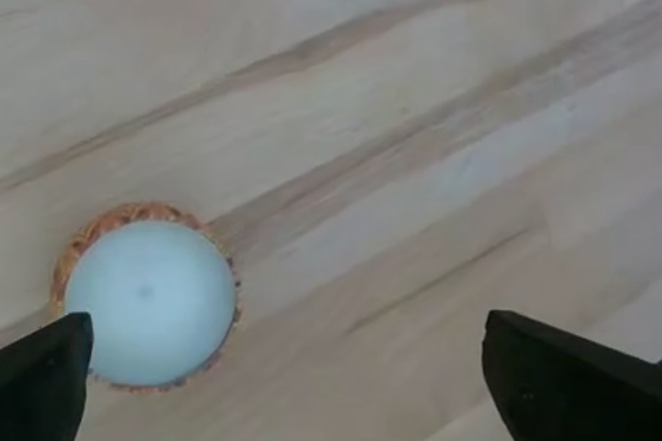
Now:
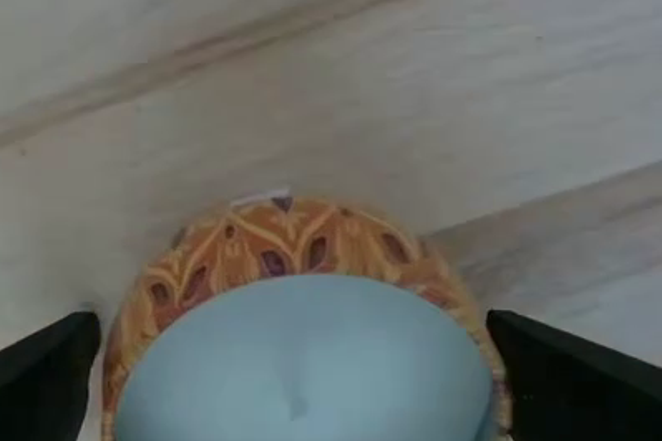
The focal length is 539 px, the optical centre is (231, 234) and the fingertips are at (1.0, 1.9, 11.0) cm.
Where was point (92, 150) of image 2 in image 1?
[22, 205]
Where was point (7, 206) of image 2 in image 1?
out of view
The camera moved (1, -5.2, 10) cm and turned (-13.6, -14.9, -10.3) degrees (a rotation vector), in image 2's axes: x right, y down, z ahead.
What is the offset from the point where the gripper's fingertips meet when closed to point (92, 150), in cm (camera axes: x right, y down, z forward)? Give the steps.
Match in image 1: (22, 205)
Lens distortion: small
With the camera's turn undone = (22, 205) rotated by (13.6, 14.9, 10.3) degrees = (185, 54)
Parallax in y = 54 - 150 = -96 px
Pixels from centre = 54 - 234 = -180 px
Depth = (focal length × move down - pixels from centre × move ahead) / parallax = (539 × (-5.2) - (-180) × 10) / (-96) = (-2802.8 - (-1800)) / (-96) = -1002.8 / (-96) = 10.4 cm
Right of the camera = (x - centre x) × depth / focal length = (92 - 231) × 10.4 / 539 = -2.7 cm
Down from the camera = (y - centre y) × depth / focal length = (150 - 234) × 10.4 / 539 = -1.6 cm
Offset = (right, down, depth) - fingertips = (-2.7, -1.6, 10.4) - (1.0, 1.9, 11.0) = (-3.7, -3.5, -0.6) cm
Is that point where the fingertips would close? no
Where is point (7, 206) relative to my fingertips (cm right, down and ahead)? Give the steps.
Match in image 1: out of view, so can't triangulate
Depth by eye ≈ 10.3 cm
Right of the camera = (x - centre x) × depth / focal length = (7 - 231) × 10.3 / 539 = -4.3 cm
Down from the camera = (y - centre y) × depth / focal length = (206 - 234) × 10.3 / 539 = -0.5 cm
Offset = (right, down, depth) - fingertips = (-4.3, -0.5, 10.3) - (1.0, 1.9, 11.0) = (-5.3, -2.4, -0.7) cm
Is that point where the fingertips would close? no
